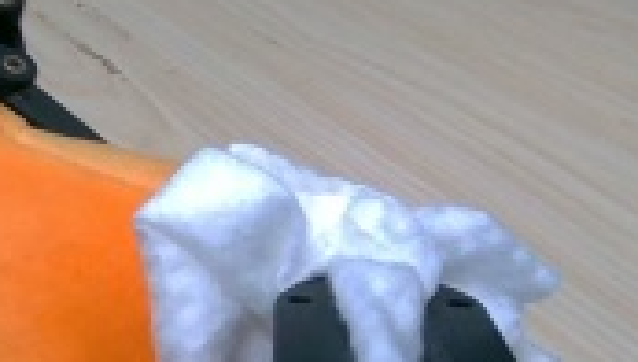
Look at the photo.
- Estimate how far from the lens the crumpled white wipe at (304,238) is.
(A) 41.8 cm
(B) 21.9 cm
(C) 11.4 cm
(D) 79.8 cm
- (C) 11.4 cm
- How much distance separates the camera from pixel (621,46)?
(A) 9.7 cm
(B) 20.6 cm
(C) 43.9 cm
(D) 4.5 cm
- (C) 43.9 cm
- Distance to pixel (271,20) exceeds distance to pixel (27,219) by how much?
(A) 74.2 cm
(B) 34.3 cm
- (B) 34.3 cm
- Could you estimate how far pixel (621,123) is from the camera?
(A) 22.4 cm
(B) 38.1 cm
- (B) 38.1 cm
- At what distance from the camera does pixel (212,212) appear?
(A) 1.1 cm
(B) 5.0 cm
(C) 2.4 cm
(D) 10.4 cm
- (D) 10.4 cm
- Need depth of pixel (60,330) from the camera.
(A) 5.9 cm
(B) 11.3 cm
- (B) 11.3 cm
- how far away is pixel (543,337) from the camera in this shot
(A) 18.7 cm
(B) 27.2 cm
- (B) 27.2 cm
